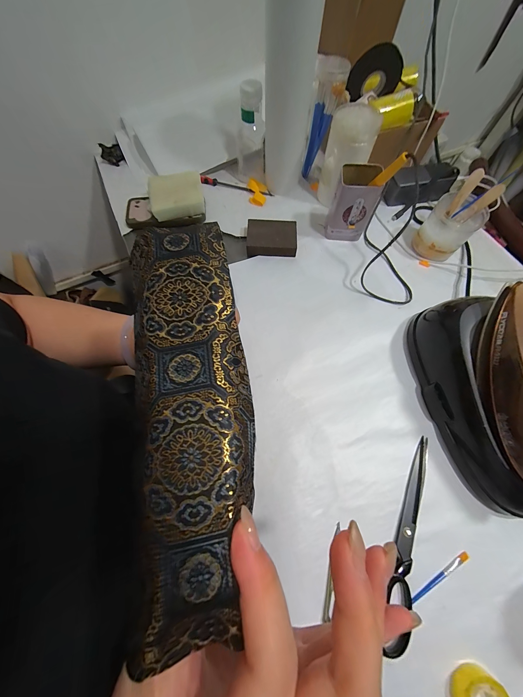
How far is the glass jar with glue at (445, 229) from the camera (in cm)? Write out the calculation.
Edges: (456, 192), (413, 251)
True size ≈ 13.8 cm
Size in the image = √((456 - 413)² + (251 - 192)²) = 73 px
Focal length ≈ 250 px
Depth = focal length × true size / size in the image = 250 × 13.8 / 73 = 47.3 cm
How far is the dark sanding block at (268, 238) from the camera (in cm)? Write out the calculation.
Edges: (246, 238), (297, 238)
True size ≈ 10.2 cm
Size in the image = 297 - 246 = 51 px
Depth = focal length × true size / size in the image = 250 × 10.2 / 51 = 50.0 cm
